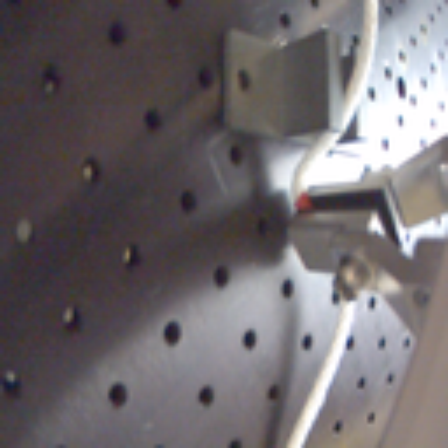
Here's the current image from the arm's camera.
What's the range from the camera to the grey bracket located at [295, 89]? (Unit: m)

It's about 0.138 m away.

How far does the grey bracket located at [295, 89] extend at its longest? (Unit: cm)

My estimate is 4.2 cm.

